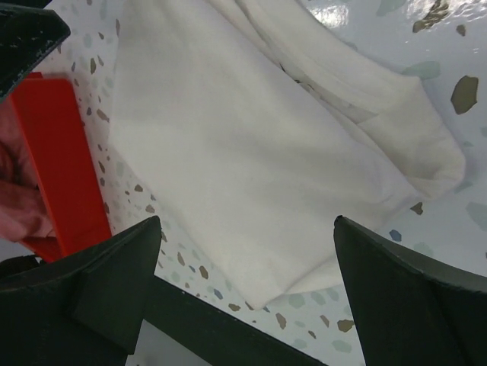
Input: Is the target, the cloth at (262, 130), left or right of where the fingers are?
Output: Right
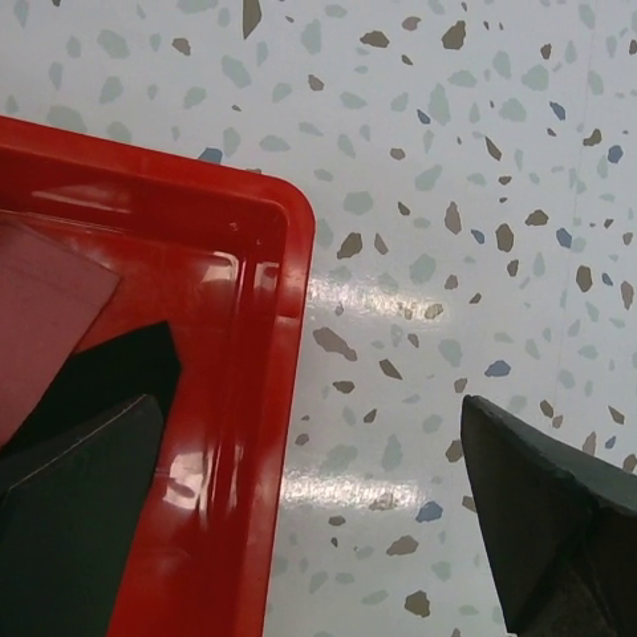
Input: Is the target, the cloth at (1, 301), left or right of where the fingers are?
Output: Left
